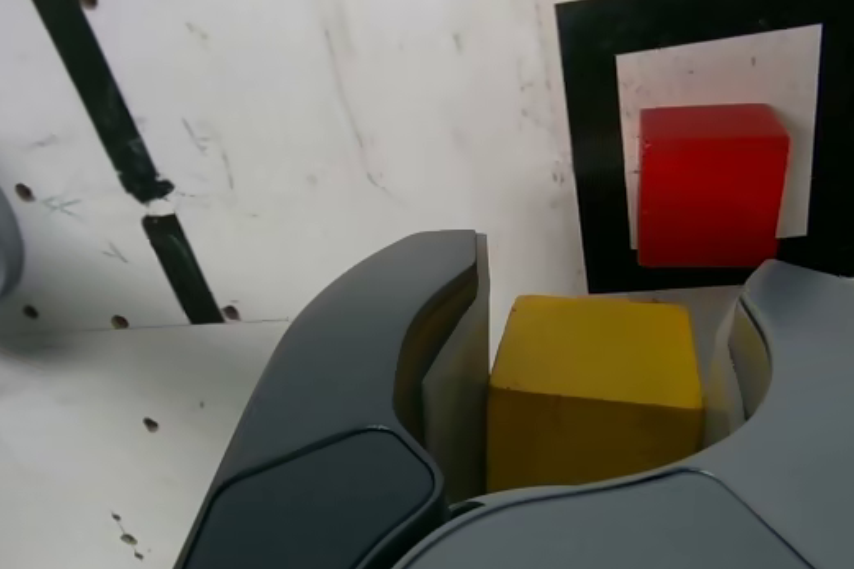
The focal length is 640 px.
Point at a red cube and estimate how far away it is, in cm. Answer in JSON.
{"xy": [713, 161], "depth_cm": 17.8}
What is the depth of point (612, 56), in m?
0.21
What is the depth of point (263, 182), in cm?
25.8
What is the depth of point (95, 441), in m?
0.37
